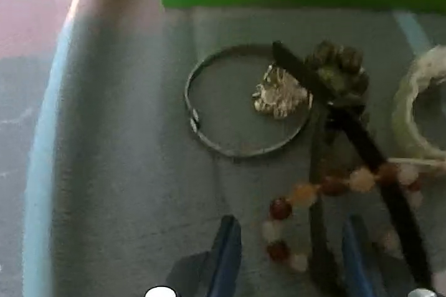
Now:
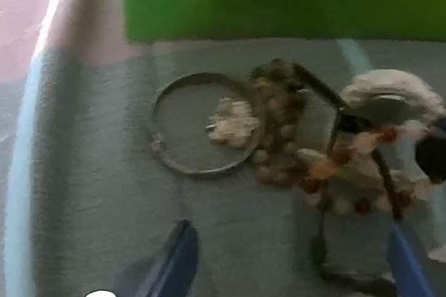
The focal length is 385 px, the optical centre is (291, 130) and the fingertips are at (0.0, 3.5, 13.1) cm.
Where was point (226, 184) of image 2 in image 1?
[268, 166]
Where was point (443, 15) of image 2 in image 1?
out of view
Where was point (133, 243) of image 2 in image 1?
[165, 229]
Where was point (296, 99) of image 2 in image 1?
[348, 76]
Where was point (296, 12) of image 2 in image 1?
out of view
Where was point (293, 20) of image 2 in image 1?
out of view
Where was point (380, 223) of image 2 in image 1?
[433, 216]
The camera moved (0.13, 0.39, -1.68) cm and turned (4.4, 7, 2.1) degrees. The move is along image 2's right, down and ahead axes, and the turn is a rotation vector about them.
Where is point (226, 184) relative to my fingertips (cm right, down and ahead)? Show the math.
Same point in image 1: (268, 166)
Lens distortion: too large to triangulate
Depth ≈ 17.4 cm
Right of the camera = (x - centre x) × depth / focal length = (226 - 291) × 17.4 / 385 = -2.9 cm
Down from the camera = (y - centre y) × depth / focal length = (184 - 130) × 17.4 / 385 = 2.4 cm
Offset = (right, down, depth) - fingertips = (-2.9, 2.4, 17.4) - (0.0, 3.5, 13.1) = (-2.9, -1.1, 4.3) cm
Is that point where the fingertips would close? no
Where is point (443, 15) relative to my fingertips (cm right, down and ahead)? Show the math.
Same point in image 1: out of view, so can't triangulate
Depth ≈ 26.1 cm
Right of the camera ≈ 11.3 cm
Down from the camera ≈ -8.6 cm
Offset = (right, down, depth) - fingertips = (11.3, -8.6, 26.1) - (0.0, 3.5, 13.1) = (11.3, -12.1, 13.0) cm
Is that point where the fingertips would close? no
